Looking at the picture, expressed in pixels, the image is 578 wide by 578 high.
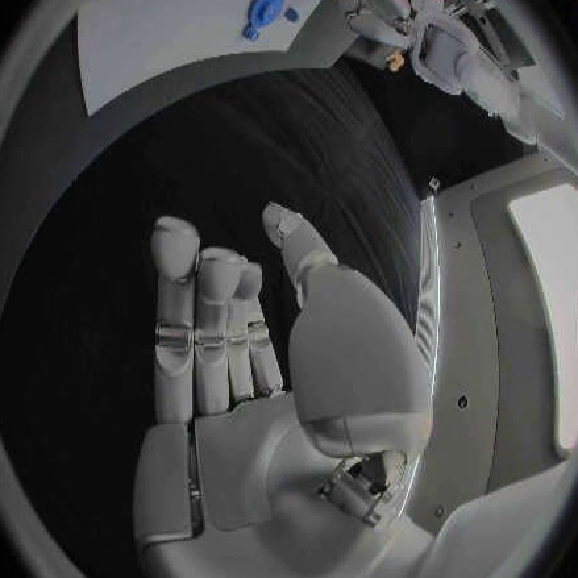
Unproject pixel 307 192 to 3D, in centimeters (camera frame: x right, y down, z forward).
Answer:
(9.9, -40.7, 88.7)

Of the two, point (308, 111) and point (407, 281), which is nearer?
point (308, 111)

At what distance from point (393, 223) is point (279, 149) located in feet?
4.00

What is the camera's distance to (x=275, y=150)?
80.0 centimetres

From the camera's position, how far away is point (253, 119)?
740 millimetres

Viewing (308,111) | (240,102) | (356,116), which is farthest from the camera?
(356,116)

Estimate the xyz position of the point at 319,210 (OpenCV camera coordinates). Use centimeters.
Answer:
(16.5, -34.3, 92.0)

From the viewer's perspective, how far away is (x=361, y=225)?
1.13 metres

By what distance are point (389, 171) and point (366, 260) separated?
3.954 ft

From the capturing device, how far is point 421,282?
1668mm

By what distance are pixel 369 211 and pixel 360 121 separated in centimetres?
94.0

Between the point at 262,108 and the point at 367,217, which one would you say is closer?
the point at 262,108

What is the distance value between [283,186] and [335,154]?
1.852 feet

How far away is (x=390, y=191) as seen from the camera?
1.56m

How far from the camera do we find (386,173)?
62.53 inches

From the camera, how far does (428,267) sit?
5.610 feet

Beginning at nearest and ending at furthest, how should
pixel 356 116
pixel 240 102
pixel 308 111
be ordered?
pixel 240 102 → pixel 308 111 → pixel 356 116

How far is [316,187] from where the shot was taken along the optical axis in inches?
36.78

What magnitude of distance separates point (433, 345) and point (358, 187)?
1.27 m

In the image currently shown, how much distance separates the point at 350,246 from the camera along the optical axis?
3.385ft

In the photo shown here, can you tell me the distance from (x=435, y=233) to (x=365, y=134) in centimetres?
145.8

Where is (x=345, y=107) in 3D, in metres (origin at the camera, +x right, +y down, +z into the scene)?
(0.553, -1.400, 1.329)

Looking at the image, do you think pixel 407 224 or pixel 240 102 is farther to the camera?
pixel 407 224
